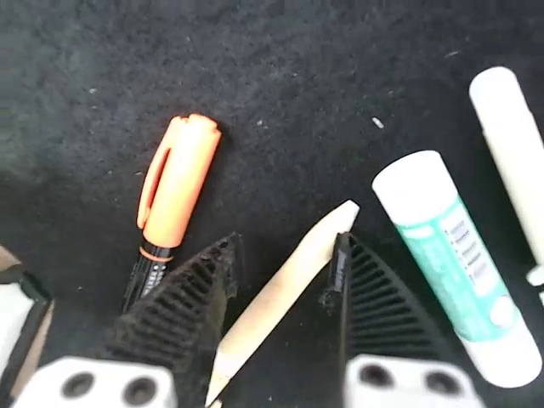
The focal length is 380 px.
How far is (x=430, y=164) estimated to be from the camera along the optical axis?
4.09 inches

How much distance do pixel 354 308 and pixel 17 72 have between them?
116 mm

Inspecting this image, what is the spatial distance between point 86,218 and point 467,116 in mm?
122

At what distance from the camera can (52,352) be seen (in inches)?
5.70

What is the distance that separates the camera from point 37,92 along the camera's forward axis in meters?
0.11

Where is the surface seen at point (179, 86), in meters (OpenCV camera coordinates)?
(-0.029, -0.034, 0.111)

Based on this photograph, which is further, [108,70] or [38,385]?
[108,70]

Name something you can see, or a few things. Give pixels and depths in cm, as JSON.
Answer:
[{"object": "glue stick", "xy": [445, 246], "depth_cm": 10.6}, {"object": "orange marker", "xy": [173, 183], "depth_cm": 11.2}]

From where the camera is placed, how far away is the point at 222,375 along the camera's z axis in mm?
140

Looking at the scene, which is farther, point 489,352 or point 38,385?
point 489,352

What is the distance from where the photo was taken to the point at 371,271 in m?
0.11

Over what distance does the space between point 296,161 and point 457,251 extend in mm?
52

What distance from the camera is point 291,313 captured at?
13.4cm

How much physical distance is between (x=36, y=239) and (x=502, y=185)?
0.495 ft

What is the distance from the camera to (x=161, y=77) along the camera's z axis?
0.362ft

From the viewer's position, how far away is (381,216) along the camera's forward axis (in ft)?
0.40

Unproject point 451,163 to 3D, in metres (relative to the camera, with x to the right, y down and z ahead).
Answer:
(0.052, -0.012, 0.116)
